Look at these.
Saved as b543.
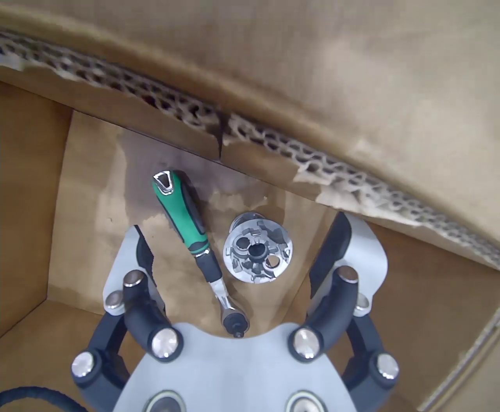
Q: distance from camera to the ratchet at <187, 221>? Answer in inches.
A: 6.9
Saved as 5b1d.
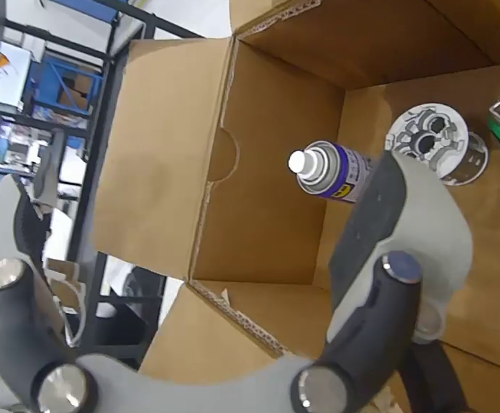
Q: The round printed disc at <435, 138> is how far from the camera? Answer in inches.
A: 9.9
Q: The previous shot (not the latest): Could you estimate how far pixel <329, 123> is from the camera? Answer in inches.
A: 1.5
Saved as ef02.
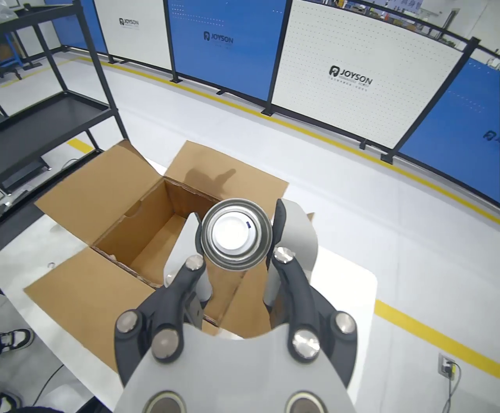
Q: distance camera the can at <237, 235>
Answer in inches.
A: 4.2
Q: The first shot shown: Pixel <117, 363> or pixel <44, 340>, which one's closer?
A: pixel <117, 363>
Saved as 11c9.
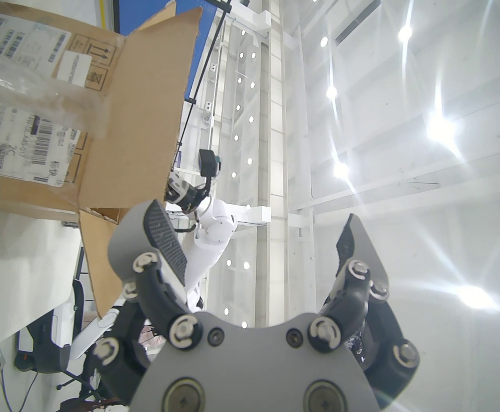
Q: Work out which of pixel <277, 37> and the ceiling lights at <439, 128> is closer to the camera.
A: ceiling lights at <439, 128>
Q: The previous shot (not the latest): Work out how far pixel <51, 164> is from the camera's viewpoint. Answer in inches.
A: 58.7
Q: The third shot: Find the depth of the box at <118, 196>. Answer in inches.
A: 16.0
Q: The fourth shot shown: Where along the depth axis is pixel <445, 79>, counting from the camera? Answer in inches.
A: 96.0
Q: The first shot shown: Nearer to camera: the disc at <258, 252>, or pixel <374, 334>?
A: pixel <374, 334>
